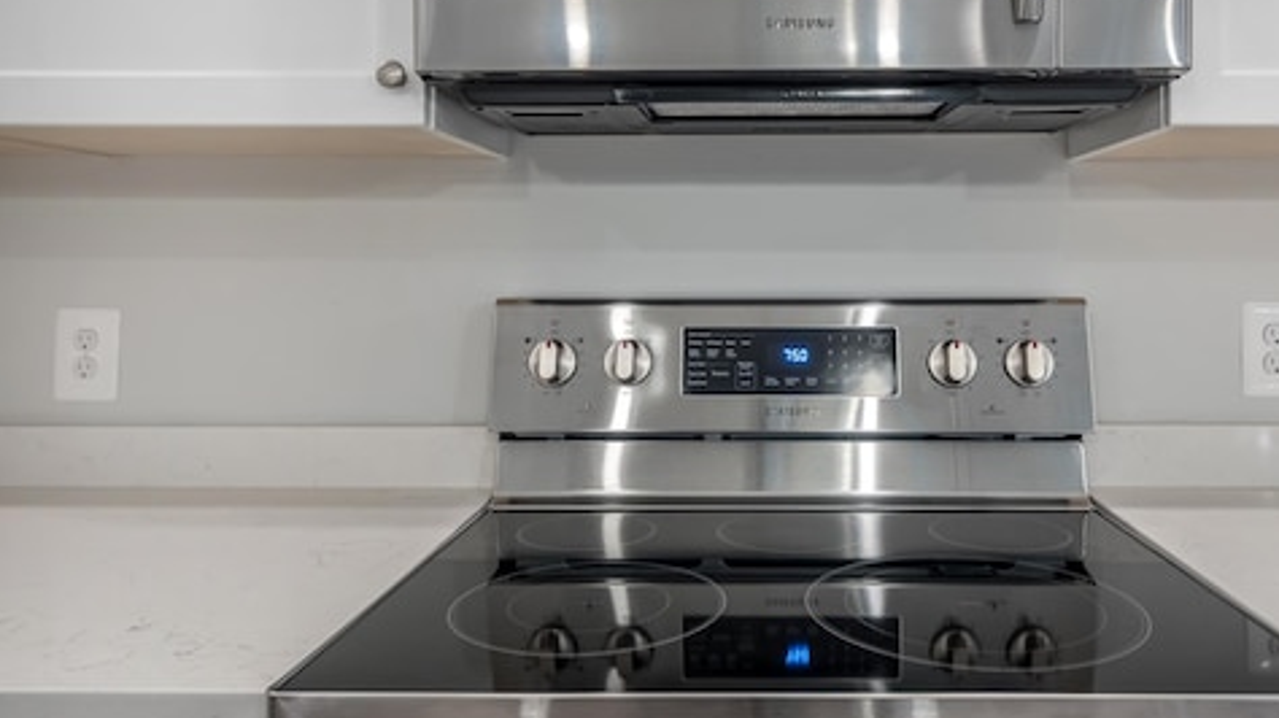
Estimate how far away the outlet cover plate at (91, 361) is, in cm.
139.0
